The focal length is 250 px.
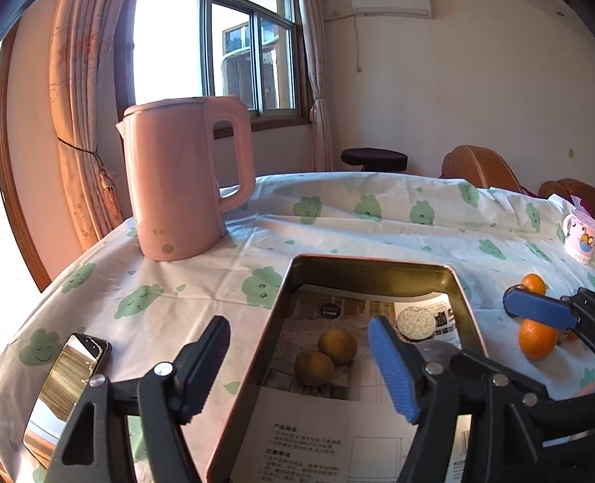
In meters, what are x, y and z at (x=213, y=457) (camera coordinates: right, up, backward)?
(-0.038, -0.096, -0.073)

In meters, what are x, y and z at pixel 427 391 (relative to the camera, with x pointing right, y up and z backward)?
(0.043, -0.049, -0.062)

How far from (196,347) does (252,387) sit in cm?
6.6

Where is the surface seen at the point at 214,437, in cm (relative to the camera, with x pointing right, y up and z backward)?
(-5.4, -12.5, -11.4)

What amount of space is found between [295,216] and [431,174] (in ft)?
7.71

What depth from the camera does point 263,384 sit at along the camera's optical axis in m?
0.15

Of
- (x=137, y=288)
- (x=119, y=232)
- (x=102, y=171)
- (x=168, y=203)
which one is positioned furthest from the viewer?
(x=102, y=171)

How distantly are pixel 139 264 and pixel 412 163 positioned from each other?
250.5 cm

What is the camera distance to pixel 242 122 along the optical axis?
0.30 m

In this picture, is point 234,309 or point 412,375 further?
point 234,309

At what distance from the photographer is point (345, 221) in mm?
357

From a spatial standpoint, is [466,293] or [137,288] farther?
[137,288]

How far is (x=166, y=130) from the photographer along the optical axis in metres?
0.24

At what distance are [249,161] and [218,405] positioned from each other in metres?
0.30

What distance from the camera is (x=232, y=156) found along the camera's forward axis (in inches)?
53.86

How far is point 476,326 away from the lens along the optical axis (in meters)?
0.13

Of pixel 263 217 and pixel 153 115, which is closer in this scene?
pixel 153 115

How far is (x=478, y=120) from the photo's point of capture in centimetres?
168.1

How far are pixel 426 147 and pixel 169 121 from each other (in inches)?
96.72

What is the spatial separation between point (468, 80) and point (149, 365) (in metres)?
2.79

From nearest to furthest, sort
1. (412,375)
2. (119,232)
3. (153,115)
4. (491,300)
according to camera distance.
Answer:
(412,375), (491,300), (153,115), (119,232)

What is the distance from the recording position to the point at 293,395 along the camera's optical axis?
14.4 cm

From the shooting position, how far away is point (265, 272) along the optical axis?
0.892ft
